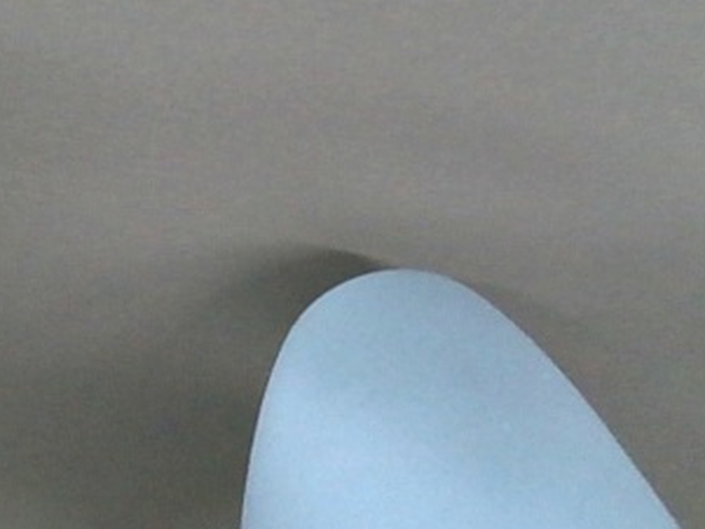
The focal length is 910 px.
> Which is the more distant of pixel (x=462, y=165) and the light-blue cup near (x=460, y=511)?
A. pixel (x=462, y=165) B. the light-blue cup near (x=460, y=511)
A
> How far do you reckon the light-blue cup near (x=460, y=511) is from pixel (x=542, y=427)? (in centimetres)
2.7 centimetres
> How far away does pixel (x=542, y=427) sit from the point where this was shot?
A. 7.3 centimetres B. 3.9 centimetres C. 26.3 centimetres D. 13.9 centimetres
D
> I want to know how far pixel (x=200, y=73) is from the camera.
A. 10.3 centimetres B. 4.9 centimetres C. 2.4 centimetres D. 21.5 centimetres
D
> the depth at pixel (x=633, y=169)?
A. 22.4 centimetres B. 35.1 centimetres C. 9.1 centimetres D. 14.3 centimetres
A
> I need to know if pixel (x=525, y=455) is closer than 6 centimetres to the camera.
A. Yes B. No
B
